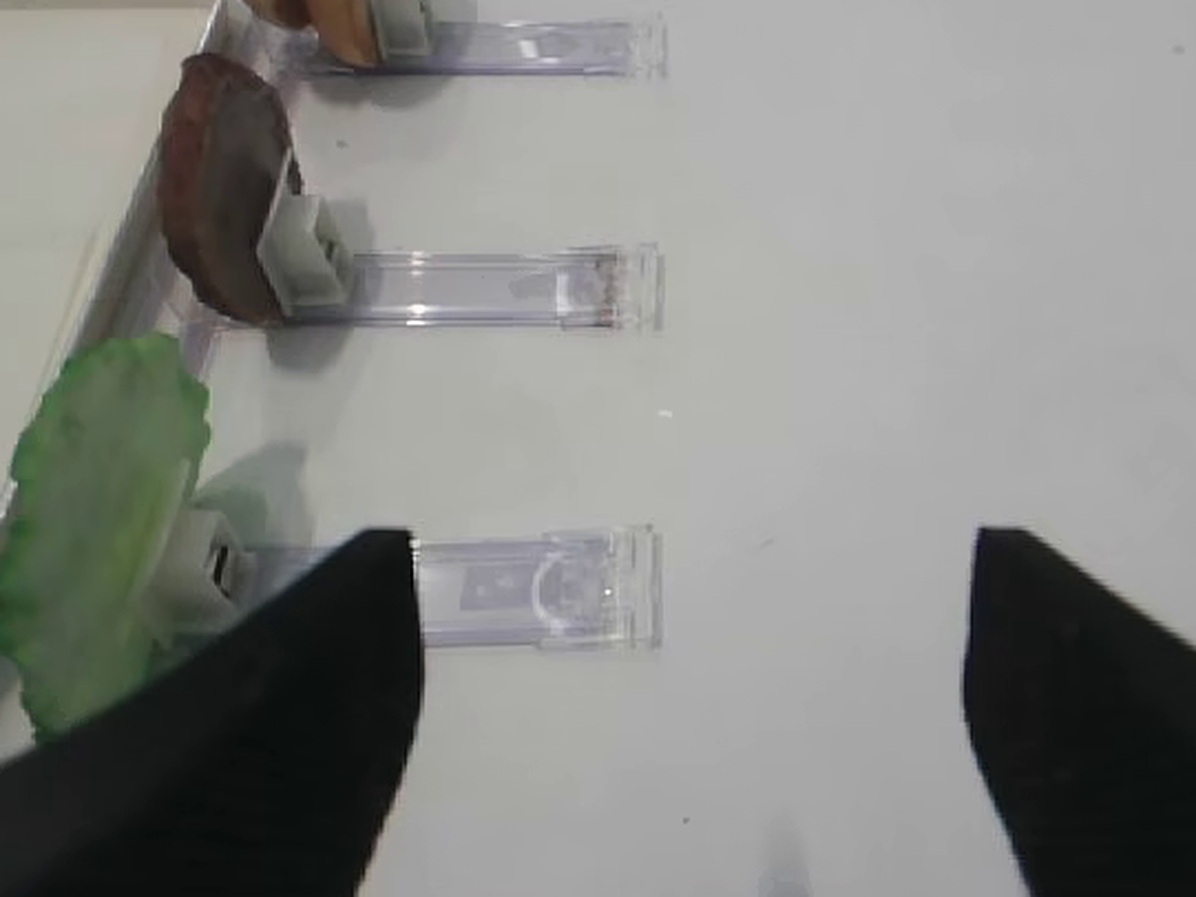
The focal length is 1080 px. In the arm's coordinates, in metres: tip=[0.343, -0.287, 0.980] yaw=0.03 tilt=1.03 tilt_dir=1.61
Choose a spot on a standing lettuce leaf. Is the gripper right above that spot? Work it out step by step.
Standing lettuce leaf: pixel (93, 520)
Going straight down, the gripper lands: below the picture
Error right in the picture ≈ -0.151 m
Error up in the picture ≈ 0.081 m
Picture right, in the arm's axes = (cos(yaw), sin(yaw)) = (cos(0.03), sin(0.03)) = (1.000, 0.030)
Picture up, in the arm's axes = (-sin(yaw), cos(yaw)) = (-0.030, 1.000)
Move = error right · picture right + error up · picture up = -0.151 · (1.000, 0.030) + 0.081 · (-0.030, 1.000) = (-0.153, 0.076) m
New position = tip + move = (0.343, -0.287) + (-0.153, 0.076) = (0.190, -0.211) m
Length of the move = √((-0.153)² + 0.076²) = 0.171 m
Lined up (within 0.02 m)? 0.171 ≥ 0.02, so no
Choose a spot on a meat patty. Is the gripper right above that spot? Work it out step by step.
Meat patty: pixel (219, 188)
Going straight down, the gripper lands: below the picture
Error right in the picture ≈ -0.152 m
Error up in the picture ≈ 0.201 m
Picture right, in the arm's axes = (cos(yaw), sin(yaw)) = (cos(0.03), sin(0.03)) = (1.000, 0.030)
Picture up, in the arm's axes = (-sin(yaw), cos(yaw)) = (-0.030, 1.000)
Move = error right · picture right + error up · picture up = -0.152 · (1.000, 0.030) + 0.201 · (-0.030, 1.000) = (-0.158, 0.196) m
New position = tip + move = (0.343, -0.287) + (-0.158, 0.196) = (0.185, -0.091) m
Length of the move = √((-0.158)² + 0.196²) = 0.252 m
Lined up (within 0.02 m)? 0.252 ≥ 0.02, so no
